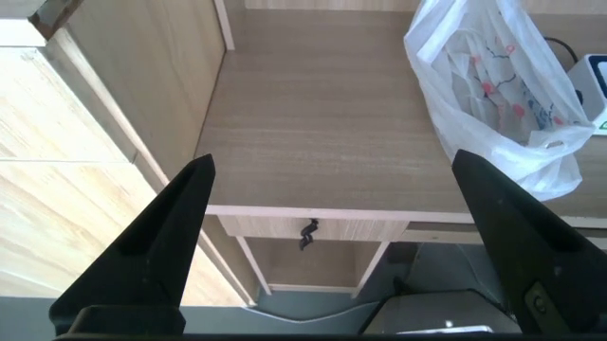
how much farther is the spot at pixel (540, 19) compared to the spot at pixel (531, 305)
Around 21.8 in deeper.
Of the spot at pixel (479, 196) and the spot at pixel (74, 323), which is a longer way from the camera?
The spot at pixel (479, 196) sits farther back.
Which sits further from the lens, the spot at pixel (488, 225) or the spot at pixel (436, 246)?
Farther: the spot at pixel (436, 246)
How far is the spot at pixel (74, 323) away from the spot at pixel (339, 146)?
The distance is about 15.8 in.
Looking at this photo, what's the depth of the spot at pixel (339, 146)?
Maybe 17.5 in.
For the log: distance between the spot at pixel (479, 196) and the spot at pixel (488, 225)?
0.4 in
